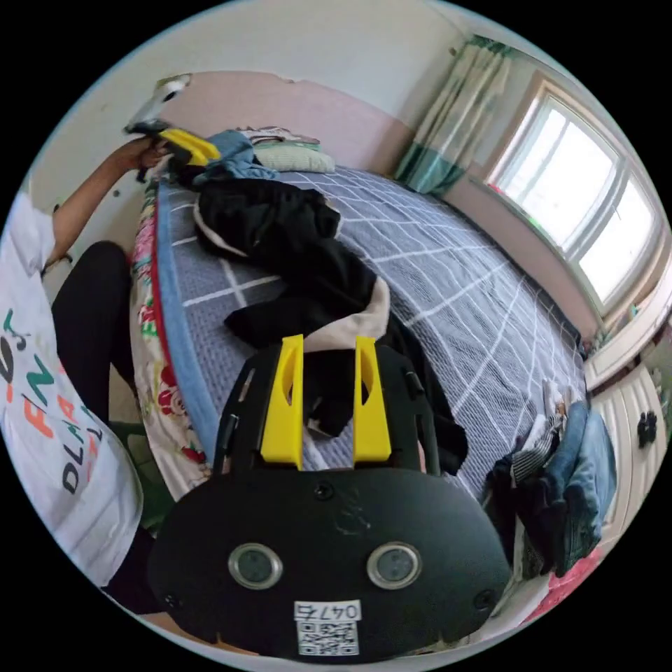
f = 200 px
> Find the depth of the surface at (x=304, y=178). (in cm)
73.4 centimetres
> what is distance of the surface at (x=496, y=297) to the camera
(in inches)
26.7 inches
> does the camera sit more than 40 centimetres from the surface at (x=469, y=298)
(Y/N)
Y
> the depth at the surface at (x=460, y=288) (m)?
0.581 metres
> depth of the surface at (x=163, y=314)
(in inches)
9.2 inches
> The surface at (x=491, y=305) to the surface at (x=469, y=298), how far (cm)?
15.8 centimetres
